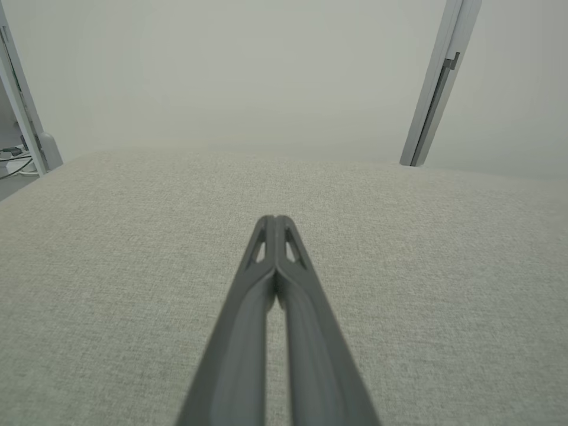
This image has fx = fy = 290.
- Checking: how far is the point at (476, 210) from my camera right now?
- 32.6 cm, roughly.
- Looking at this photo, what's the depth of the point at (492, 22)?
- Approximately 55.0 cm.
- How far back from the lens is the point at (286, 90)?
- It's roughly 66.6 cm from the lens.
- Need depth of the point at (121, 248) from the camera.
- That's 25.5 cm.
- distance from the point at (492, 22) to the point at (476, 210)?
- Around 48.4 cm, point to point.
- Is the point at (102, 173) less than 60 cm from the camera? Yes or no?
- yes
